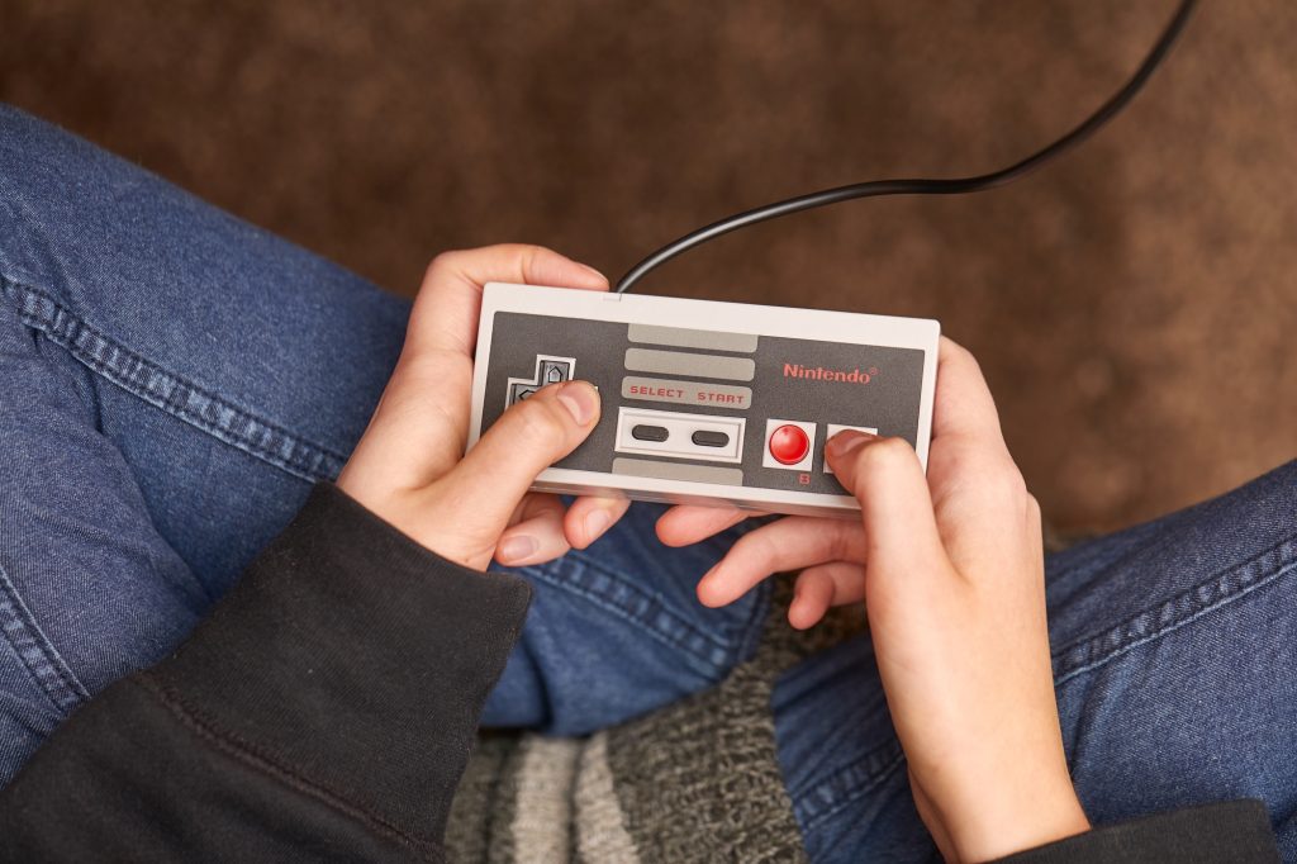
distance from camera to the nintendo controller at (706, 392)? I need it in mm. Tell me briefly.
Looking through the camera, the nintendo controller at (706, 392) is about 474 millimetres away.

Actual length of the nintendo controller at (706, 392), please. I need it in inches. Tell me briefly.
Taking its longest dimension, the nintendo controller at (706, 392) measures about 4.8 inches.

